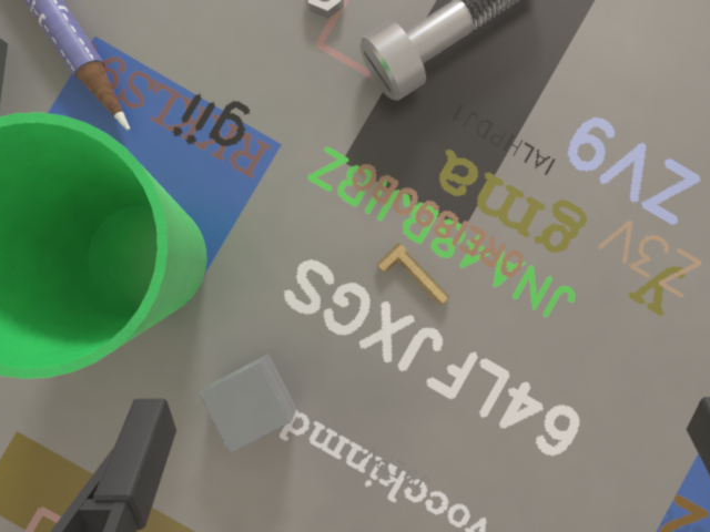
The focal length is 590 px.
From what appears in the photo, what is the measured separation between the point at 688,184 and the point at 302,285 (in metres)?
0.187

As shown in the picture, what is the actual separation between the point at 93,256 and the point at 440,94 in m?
0.173

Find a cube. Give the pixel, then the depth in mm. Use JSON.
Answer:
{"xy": [249, 403], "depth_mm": 241}

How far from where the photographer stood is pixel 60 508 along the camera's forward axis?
0.267 metres

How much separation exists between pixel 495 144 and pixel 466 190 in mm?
25

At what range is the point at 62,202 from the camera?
0.233m

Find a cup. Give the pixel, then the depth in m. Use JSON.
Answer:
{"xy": [42, 246], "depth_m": 0.234}

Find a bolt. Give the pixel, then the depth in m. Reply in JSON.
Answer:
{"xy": [414, 47], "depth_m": 0.244}

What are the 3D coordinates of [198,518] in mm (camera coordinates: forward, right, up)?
(267, -70, -113)

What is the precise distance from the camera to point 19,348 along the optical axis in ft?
0.617

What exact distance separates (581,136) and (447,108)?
0.064 m

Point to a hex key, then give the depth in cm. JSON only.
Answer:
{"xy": [414, 272], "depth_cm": 26.6}

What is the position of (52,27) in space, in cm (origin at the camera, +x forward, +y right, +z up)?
(25.9, -13.0, 10.3)

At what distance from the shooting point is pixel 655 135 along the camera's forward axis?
0.900 feet

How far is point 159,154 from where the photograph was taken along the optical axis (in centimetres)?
27.2

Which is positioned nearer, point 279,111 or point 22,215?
point 22,215

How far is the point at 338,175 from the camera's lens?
27.2cm

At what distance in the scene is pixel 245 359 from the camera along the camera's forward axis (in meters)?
0.269

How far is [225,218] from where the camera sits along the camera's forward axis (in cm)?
27.1

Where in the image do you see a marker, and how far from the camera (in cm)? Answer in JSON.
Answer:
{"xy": [77, 51], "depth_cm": 25.9}

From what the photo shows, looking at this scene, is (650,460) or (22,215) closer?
(22,215)
